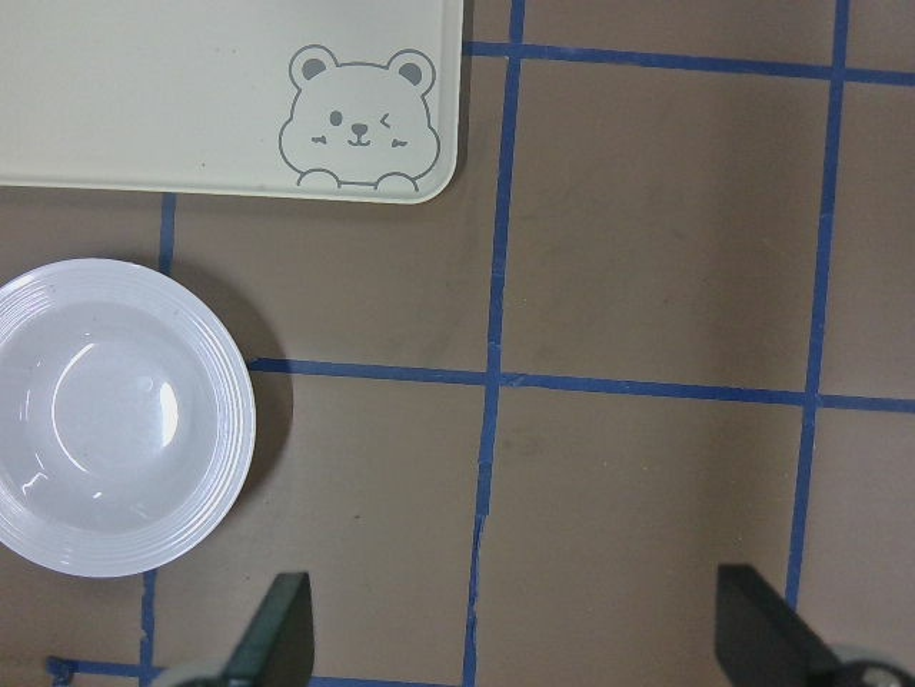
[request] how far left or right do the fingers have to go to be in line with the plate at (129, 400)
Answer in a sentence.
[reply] That's 25.6 centimeters left.
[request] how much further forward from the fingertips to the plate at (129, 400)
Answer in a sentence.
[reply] I'd say 32.6 centimeters.
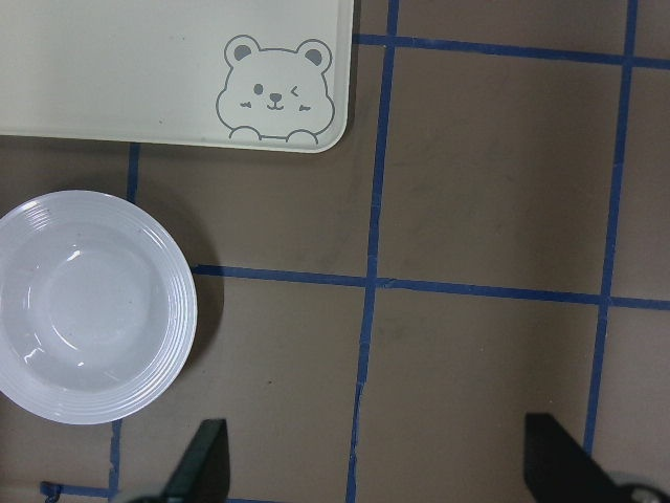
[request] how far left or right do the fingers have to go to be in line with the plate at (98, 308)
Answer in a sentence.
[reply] That's 25.1 centimeters left.
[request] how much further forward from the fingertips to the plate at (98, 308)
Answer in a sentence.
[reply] I'd say 32.3 centimeters.
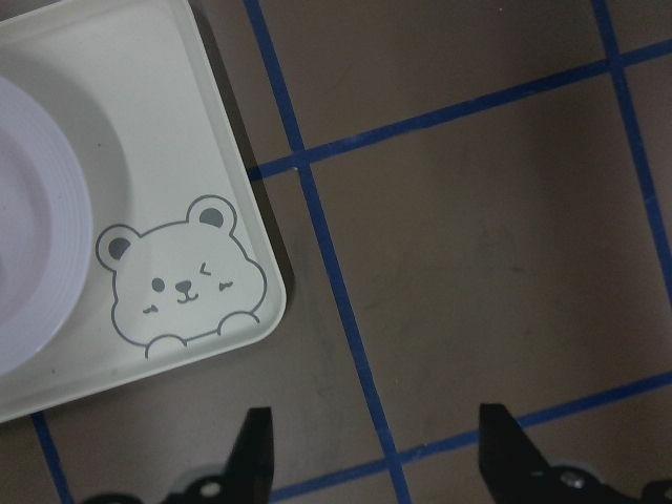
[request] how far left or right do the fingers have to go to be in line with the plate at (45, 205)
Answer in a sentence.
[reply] That's 22.1 centimeters left.
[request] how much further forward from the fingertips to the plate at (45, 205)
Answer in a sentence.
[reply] I'd say 19.6 centimeters.
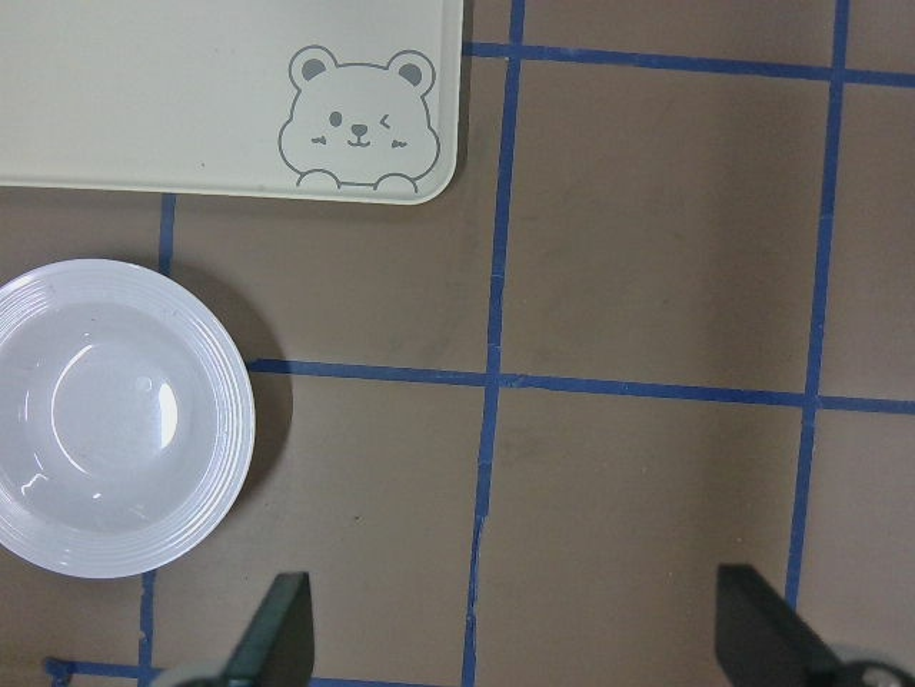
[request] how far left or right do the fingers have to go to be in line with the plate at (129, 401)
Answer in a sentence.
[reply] That's 25.5 centimeters left.
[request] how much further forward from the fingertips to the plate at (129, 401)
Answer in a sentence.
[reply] I'd say 32.6 centimeters.
